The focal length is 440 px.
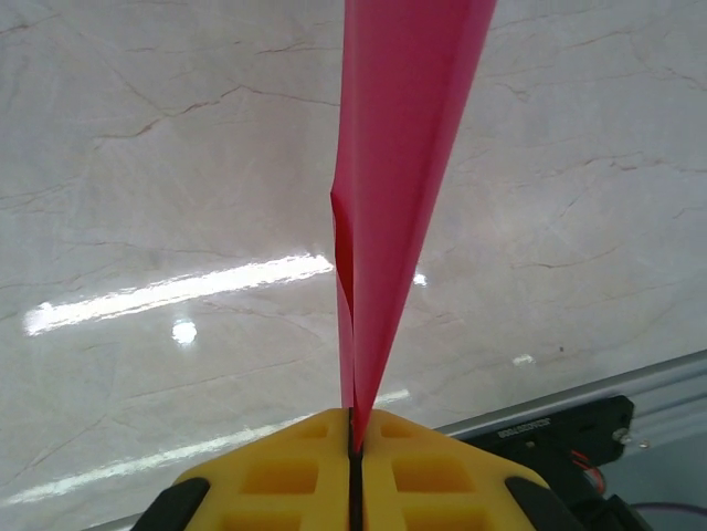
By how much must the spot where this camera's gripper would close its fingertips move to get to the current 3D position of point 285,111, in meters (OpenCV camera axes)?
(-0.031, -0.108, 0.111)

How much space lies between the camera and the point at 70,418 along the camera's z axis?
0.245 m

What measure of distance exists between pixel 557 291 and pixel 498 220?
0.077 m

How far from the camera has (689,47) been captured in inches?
9.42

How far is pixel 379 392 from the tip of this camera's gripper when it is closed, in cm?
20.7

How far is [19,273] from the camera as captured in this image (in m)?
0.205

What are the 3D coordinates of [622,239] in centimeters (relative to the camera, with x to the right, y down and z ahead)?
(18.3, -1.9, 28.8)

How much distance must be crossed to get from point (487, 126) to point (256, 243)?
137mm

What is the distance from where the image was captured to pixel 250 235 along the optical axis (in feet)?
0.738

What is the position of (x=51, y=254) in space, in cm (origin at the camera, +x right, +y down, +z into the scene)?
(-14.2, -0.6, 20.5)

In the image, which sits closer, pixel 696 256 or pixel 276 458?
pixel 276 458

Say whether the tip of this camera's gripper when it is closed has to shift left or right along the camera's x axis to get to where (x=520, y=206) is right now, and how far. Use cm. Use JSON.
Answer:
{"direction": "right", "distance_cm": 10.1}

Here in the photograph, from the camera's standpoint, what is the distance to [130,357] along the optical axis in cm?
23.8

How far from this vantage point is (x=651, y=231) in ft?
0.953

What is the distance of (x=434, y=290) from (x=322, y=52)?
0.485ft

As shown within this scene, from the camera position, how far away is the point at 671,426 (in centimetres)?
39.1

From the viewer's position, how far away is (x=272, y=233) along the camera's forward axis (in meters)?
0.228

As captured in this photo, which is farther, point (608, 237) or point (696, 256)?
point (696, 256)

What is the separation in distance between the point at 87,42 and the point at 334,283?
0.159m

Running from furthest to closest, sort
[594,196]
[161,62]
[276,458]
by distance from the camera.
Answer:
[594,196], [161,62], [276,458]

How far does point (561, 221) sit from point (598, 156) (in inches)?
1.68

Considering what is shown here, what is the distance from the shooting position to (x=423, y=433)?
0.249 ft

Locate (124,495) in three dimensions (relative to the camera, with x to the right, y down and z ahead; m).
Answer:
(-0.144, 0.146, 0.277)

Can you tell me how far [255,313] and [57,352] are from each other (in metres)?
0.104

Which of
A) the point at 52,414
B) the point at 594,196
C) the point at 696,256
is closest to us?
the point at 52,414

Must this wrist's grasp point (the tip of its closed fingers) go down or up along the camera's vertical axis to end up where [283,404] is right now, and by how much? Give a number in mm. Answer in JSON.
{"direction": "down", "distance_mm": 53}
